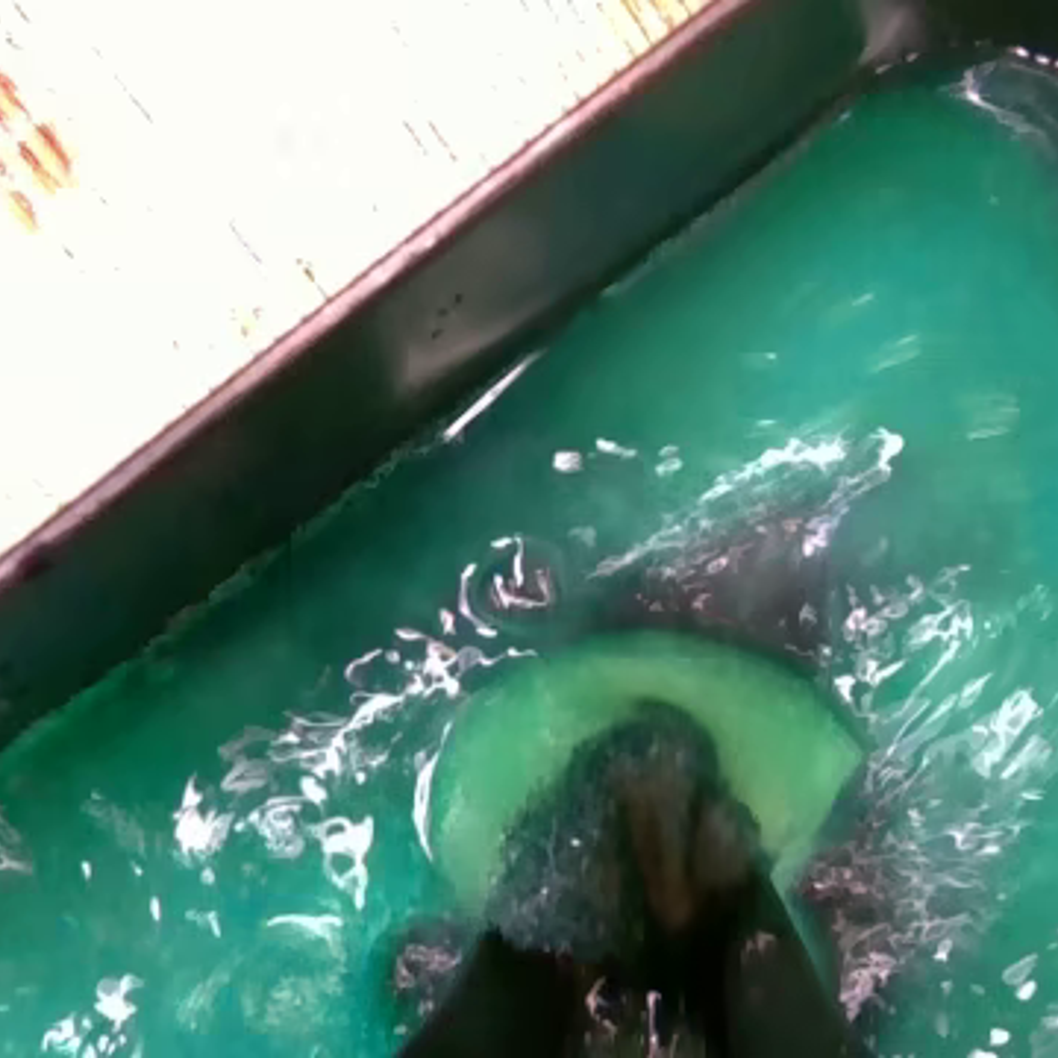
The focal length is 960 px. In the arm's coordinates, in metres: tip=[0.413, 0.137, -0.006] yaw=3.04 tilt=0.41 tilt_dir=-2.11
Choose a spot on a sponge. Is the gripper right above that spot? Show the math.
Sponge: pixel (774, 736)
Where the gripper would land: (636, 869)
Error right in the picture ≈ 0.014 m
Error up in the picture ≈ 0.013 m
Picture right, in the arm's axes = (cos(yaw), sin(yaw)) = (cos(3.04), sin(3.04)) = (-0.995, 0.101)
Picture up, in the arm's axes = (-sin(yaw), cos(yaw)) = (-0.101, -0.995)
Move = error right × picture right + error up × picture up = 0.014 × (-0.995, 0.101) + 0.013 × (-0.101, -0.995) = (-0.015, -0.012) m
New position = tip + move = (0.413, 0.137) + (-0.015, -0.012) = (0.398, 0.125) m
Distance to move = √((-0.015)² + (-0.012)²) = 0.019 m
Lined up (within 0.02 m)? 0.019 < 0.02, so yes
